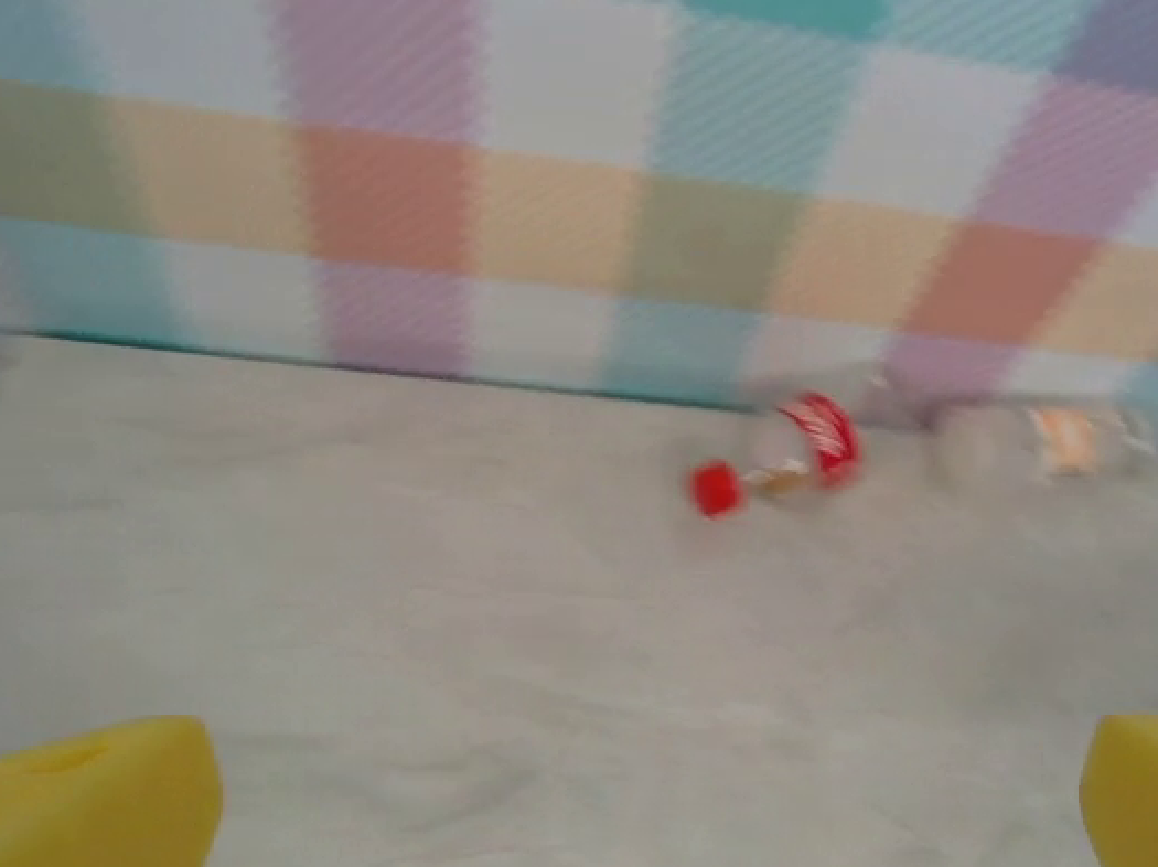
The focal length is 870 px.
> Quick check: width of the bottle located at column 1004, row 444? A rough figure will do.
5 cm.
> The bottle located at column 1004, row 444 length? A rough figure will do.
14 cm.
